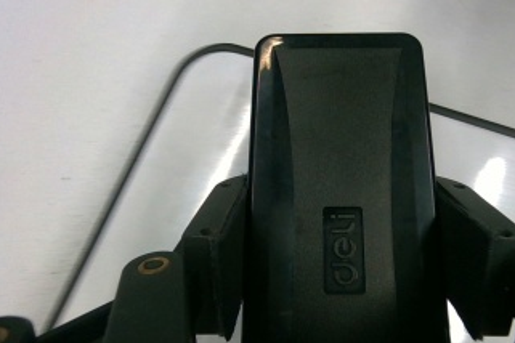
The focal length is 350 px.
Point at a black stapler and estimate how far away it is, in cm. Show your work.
Position in the image: (340, 204)
Edges: (252, 202), (433, 202)
Span in pixels = 433 - 252 = 181 px
Real span: about 4.2 cm
Depth = focal length * real span / span in pixels = 350 * 4.2 / 181 = 8.1 cm
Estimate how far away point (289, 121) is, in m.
0.086
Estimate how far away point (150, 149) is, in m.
0.129
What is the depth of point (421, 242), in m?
0.078
